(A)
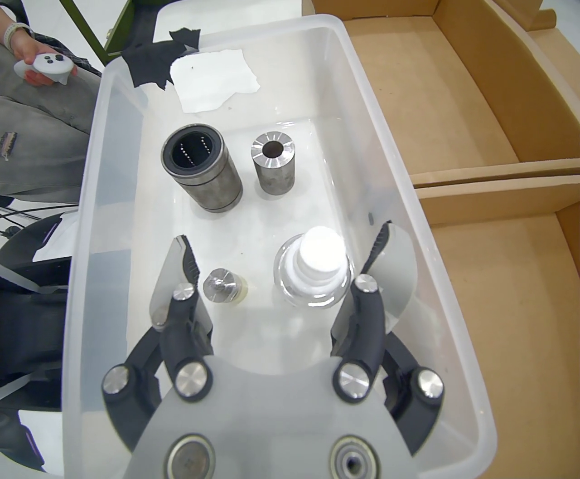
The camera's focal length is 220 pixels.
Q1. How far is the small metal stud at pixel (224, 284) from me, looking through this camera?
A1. Approximately 15.9 centimeters.

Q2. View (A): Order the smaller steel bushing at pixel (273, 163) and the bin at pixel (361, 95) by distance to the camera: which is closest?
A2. The bin.

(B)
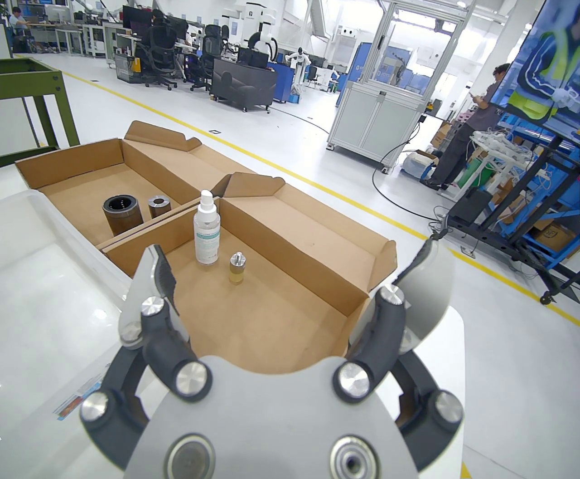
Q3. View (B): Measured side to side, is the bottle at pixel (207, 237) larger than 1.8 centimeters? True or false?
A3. True.

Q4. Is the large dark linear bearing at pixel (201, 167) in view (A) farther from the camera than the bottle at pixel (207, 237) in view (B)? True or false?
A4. False.

